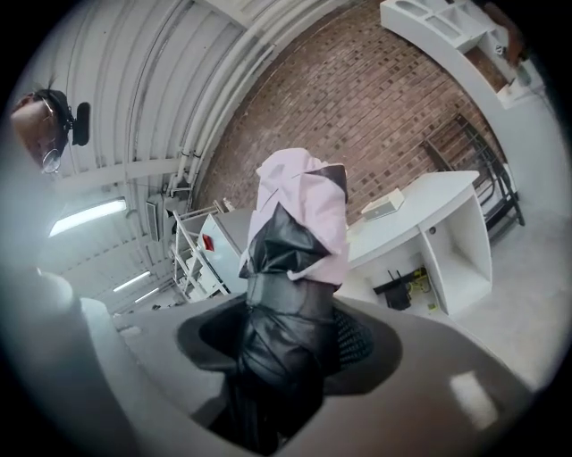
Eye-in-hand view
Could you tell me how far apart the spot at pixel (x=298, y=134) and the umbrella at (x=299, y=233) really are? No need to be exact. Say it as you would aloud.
One hundred thirty centimetres
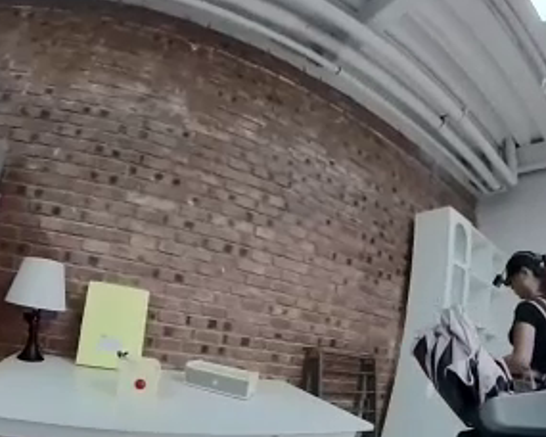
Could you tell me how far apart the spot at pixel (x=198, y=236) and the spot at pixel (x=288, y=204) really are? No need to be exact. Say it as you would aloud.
Fifty-two centimetres
